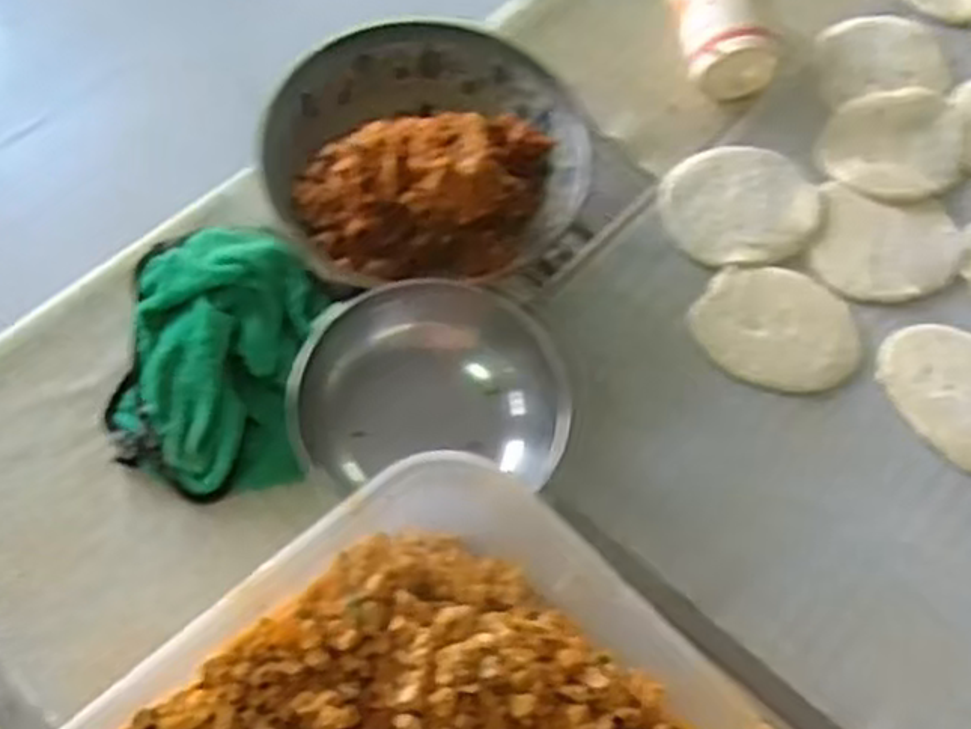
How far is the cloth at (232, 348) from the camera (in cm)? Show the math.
Edge pixels: (217, 226), (217, 501)
Real span ≈ 16.0 cm
Apparent span = 501 - 226 = 275 px
Focal length ≈ 1090 px
Depth = focal length × real span / apparent span = 1090 × 16.0 / 275 = 63.4 cm
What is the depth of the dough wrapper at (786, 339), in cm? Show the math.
Edge pixels: (689, 331), (861, 331)
Real span ≈ 10.6 cm
Apparent span = 861 - 689 = 172 px
Depth = focal length × real span / apparent span = 1090 × 10.6 / 172 = 67.2 cm
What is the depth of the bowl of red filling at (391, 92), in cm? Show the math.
Edge pixels: (256, 153), (593, 153)
Real span ≈ 20.8 cm
Apparent span = 593 - 256 = 337 px
Depth = focal length × real span / apparent span = 1090 × 20.8 / 337 = 67.3 cm
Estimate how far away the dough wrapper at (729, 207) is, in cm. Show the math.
Edge pixels: (655, 207), (823, 207)
Real span ≈ 10.9 cm
Apparent span = 823 - 655 = 168 px
Depth = focal length × real span / apparent span = 1090 × 10.9 / 168 = 70.7 cm
